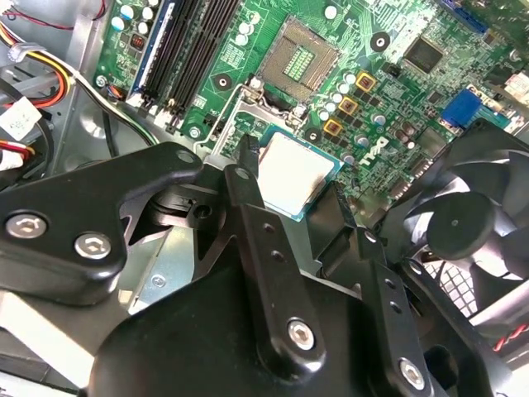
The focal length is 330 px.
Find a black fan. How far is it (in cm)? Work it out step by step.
Position in the image: (464, 214)
Edge pixels: (448, 262), (520, 141)
Apparent size = sqrt((520 - 448)^2 + (262 - 141)^2) = 141 px
True size ≈ 6.7 cm
Depth = focal length * true size / apparent size = 330 * 6.7 / 141 = 15.7 cm
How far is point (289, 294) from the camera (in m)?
0.07
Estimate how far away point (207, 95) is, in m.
0.23
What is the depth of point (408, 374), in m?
0.07
